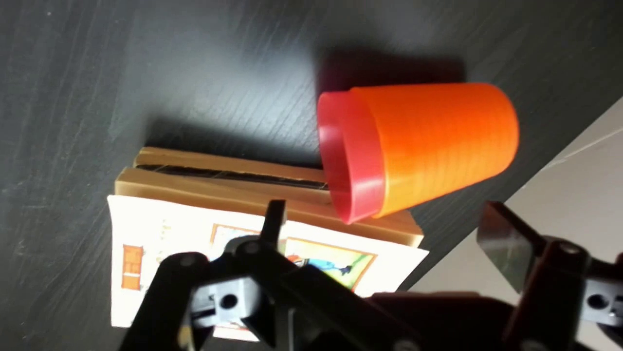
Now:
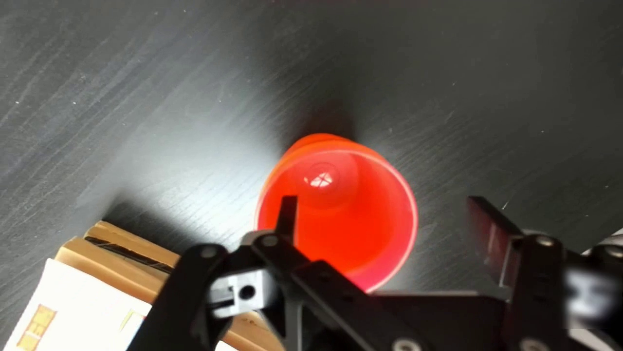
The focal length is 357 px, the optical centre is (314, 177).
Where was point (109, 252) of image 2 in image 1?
[166, 174]
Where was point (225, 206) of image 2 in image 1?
[269, 88]
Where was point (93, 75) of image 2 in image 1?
out of view
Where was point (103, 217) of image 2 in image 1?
[144, 142]
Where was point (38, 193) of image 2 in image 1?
[66, 137]
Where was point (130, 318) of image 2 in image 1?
[216, 232]
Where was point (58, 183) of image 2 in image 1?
[81, 119]
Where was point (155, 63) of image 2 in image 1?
out of view
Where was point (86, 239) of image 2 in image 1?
[138, 167]
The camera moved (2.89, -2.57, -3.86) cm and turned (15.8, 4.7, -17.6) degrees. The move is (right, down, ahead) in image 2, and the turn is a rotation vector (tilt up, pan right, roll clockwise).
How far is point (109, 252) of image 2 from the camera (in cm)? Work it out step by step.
Same point in image 1: (166, 174)
Lens distortion: small
With the camera's turn undone = (166, 174) rotated by (-15.8, -4.7, 17.6) degrees = (120, 222)
Parallax in y = 222 - 252 = -30 px
Pixels from centre = 222 - 177 = 45 px
Depth = (focal length * move down - pixels from centre * move ahead) / parallax = (357 * (-2.57) - 45 * (-3.86)) / (-30) = (-917.49 - (-173.7)) / (-30) = -743.79 / (-30) = 24.8 cm
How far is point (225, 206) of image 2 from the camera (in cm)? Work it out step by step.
Same point in image 1: (269, 88)
Lens distortion: small
With the camera's turn undone = (269, 88) rotated by (-15.8, -4.7, 17.6) degrees = (255, 173)
Parallax in y = 173 - 206 = -33 px
Pixels from centre = 173 - 177 = -4 px
Depth = (focal length * move down - pixels from centre * move ahead) / parallax = (357 * (-2.57) - (-4) * (-3.86)) / (-33) = (-917.49 - 15.44) / (-33) = -932.93 / (-33) = 28.3 cm
